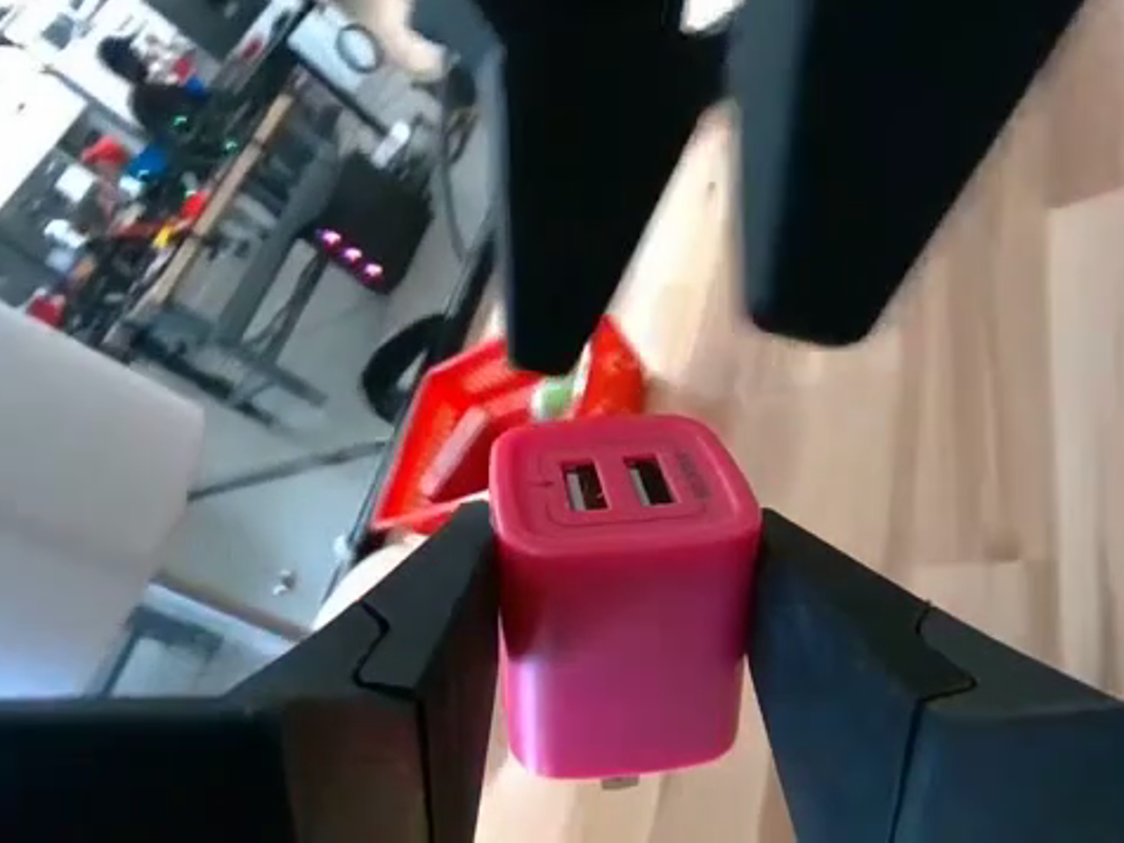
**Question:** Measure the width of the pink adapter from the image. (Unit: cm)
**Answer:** 3.0cm

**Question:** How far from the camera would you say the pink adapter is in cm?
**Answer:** 9.3cm

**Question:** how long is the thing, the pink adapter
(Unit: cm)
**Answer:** 5.0cm

